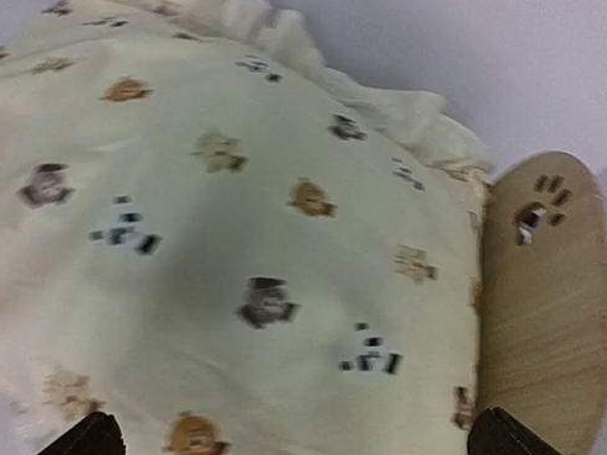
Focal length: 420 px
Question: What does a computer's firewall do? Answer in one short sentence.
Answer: It filters network traffic to block unwanted connections.

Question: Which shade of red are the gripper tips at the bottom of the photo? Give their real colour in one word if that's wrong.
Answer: Black

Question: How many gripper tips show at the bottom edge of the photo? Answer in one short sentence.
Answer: Two gripper tips show at the bottom edge.

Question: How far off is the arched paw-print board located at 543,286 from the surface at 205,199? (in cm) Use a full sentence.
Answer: The vector from the surface at 205,199 to the arched paw-print board located at 543,286 has a length of 25.4 cm.

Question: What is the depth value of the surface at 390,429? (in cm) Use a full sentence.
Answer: The surface at 390,429 lies at roughly 20.8 cm from the camera.

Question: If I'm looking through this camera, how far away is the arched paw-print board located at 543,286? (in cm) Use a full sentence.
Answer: The arched paw-print board located at 543,286 is at a depth of 28.9 cm.

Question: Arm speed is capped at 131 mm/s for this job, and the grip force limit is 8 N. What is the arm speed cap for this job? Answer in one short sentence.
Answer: The arm speed is capped at 131 mm/s.

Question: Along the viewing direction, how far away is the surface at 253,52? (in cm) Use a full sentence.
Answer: The surface at 253,52 is at a depth of 31.6 cm.

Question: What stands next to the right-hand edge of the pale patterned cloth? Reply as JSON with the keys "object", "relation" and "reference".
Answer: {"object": "brown board with a rounded top", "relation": "next to", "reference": "pale patterned cloth"}

